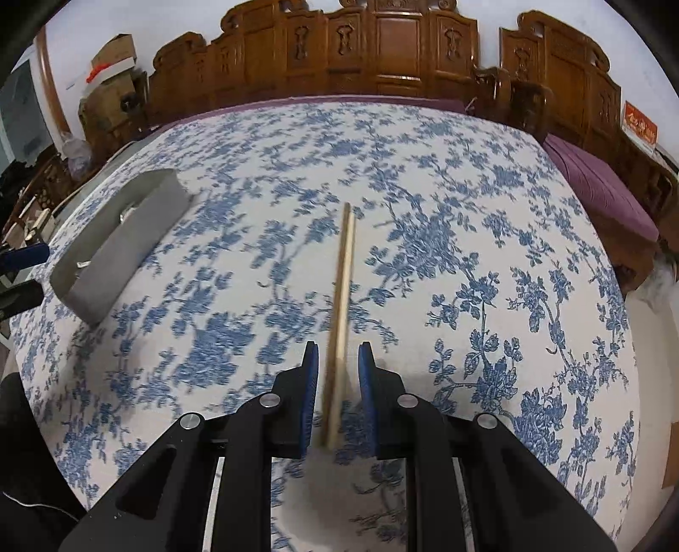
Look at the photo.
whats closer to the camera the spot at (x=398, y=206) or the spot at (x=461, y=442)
spot at (x=461, y=442)
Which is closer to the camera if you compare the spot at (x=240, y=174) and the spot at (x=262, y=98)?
spot at (x=240, y=174)
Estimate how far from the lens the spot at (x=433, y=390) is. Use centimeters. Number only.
14.2
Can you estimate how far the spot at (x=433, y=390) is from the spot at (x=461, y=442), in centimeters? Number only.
8.1
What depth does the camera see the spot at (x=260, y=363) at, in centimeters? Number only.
16.2
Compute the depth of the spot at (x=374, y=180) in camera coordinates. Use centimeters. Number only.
27.6
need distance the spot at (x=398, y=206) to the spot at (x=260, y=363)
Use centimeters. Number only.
18.9
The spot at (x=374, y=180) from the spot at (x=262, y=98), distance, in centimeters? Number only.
127.4
